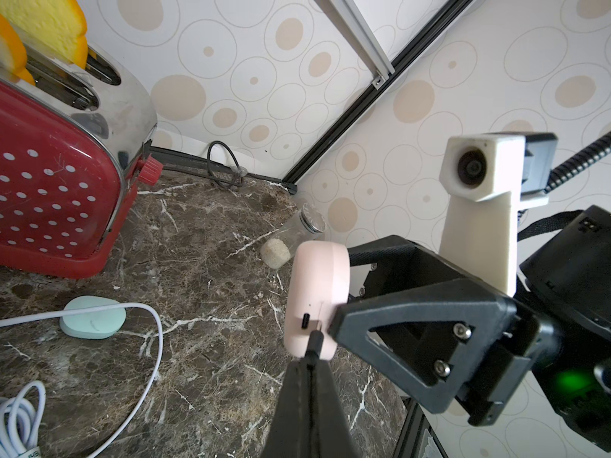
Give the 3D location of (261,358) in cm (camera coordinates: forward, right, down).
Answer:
(44.5, -7.7, 20.9)

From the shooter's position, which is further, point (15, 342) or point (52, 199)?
point (15, 342)

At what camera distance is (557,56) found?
21.07 inches

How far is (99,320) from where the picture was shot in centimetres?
29.5

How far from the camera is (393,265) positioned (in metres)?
0.178

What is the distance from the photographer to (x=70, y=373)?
0.901 ft

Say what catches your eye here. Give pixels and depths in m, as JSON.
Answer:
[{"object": "pink oval case", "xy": [316, 293], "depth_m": 0.118}, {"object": "black charging plug", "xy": [316, 341], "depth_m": 0.107}]

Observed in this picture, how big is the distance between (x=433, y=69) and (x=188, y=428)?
2.834ft

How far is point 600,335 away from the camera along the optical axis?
17.6cm

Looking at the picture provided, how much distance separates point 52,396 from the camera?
0.844 feet

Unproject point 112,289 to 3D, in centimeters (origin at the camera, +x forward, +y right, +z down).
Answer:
(34.4, -25.8, 7.5)

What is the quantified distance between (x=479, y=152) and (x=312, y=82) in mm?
584

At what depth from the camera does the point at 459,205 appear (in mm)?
166

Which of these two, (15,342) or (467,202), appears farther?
(15,342)

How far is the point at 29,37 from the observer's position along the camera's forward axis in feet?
0.746

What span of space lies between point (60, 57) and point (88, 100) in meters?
0.038

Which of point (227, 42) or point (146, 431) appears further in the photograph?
point (227, 42)

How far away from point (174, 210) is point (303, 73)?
40.8 centimetres
